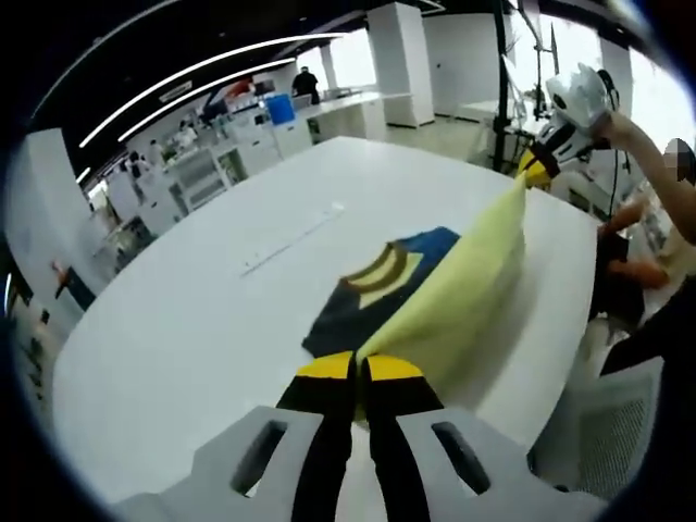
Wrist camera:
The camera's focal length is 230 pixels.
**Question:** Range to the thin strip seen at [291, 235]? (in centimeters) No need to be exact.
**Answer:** roughly 52 cm

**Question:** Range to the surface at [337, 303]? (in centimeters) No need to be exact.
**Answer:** roughly 36 cm

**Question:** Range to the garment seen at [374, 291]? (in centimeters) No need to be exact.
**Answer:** roughly 36 cm

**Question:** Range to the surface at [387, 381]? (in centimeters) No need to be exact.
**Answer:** roughly 8 cm

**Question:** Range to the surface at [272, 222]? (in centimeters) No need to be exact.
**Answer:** roughly 58 cm

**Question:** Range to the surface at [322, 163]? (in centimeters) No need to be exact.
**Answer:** roughly 83 cm

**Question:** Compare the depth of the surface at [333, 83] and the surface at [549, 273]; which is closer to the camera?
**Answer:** the surface at [549, 273]

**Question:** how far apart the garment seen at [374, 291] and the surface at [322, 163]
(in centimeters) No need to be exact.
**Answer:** roughly 64 cm

